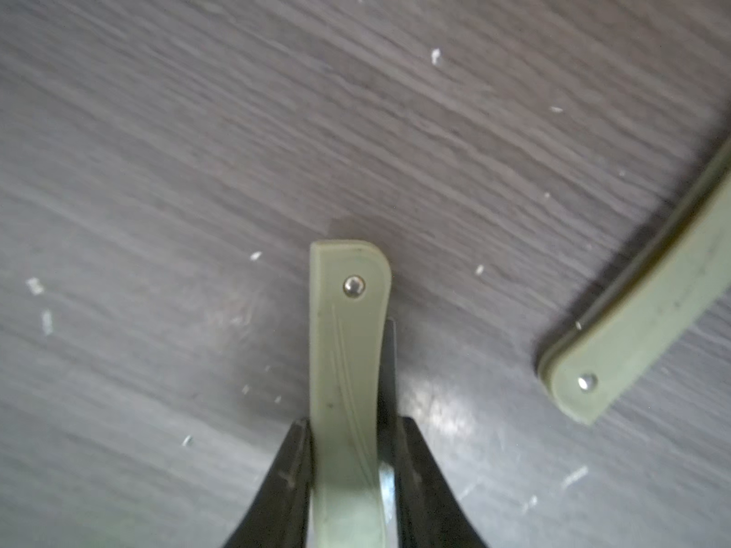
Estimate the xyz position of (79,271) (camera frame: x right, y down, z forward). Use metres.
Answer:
(-0.085, -0.001, 0.086)

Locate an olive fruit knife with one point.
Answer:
(346, 379)

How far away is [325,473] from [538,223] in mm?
91

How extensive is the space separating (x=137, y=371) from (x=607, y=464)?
0.16 metres

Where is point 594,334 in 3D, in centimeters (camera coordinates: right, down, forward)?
(6.8, 1.7, 9.6)

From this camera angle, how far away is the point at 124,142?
80mm

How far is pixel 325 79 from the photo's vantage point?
0.08 metres

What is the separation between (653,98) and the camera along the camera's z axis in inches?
3.49

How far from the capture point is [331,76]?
0.08 m

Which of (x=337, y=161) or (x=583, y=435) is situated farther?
(x=583, y=435)

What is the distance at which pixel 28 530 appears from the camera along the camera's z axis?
0.336 ft

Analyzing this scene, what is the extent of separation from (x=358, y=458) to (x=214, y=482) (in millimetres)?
55

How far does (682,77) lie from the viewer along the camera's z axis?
0.09 metres

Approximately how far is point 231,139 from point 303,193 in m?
0.02

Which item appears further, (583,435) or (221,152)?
(583,435)

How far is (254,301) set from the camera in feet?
0.30

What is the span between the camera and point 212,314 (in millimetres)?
92
